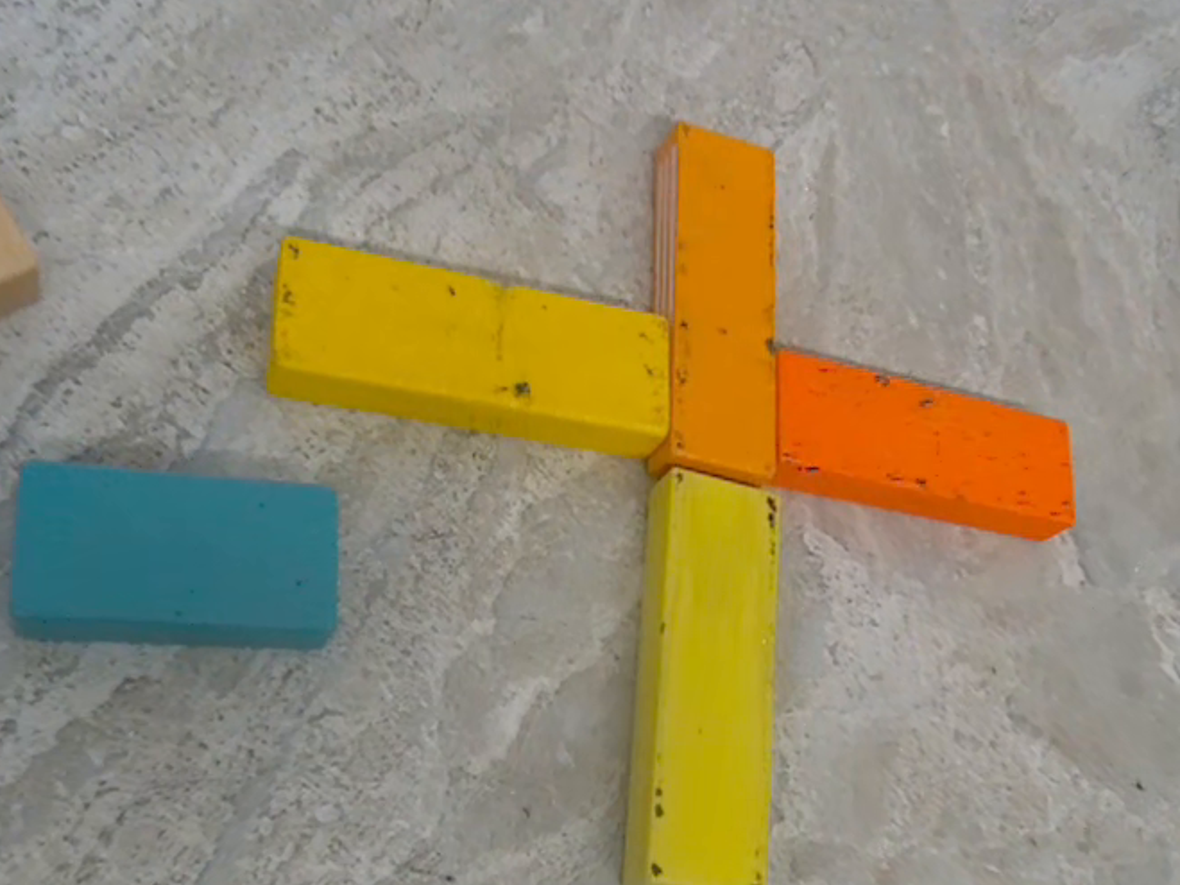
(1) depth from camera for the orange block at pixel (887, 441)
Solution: approximately 29.9 cm
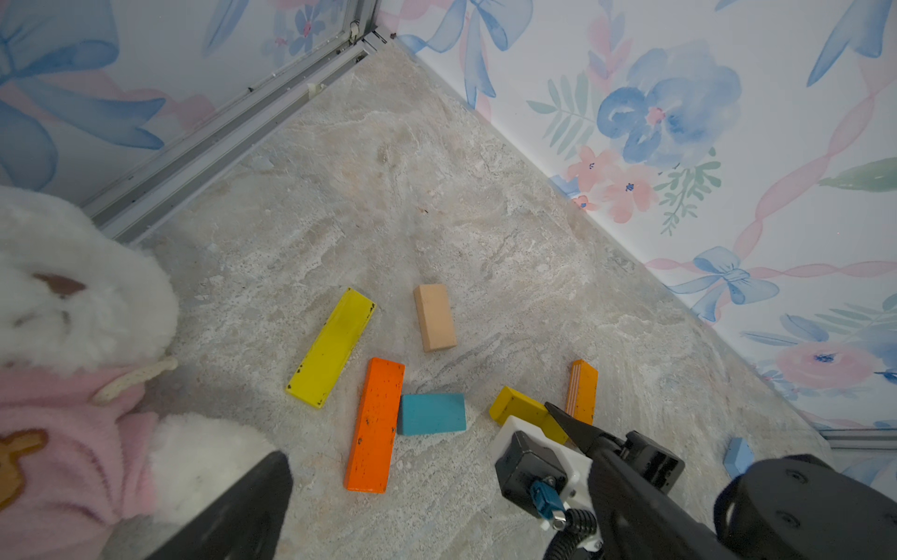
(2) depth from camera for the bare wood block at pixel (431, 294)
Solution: approximately 30.1 cm
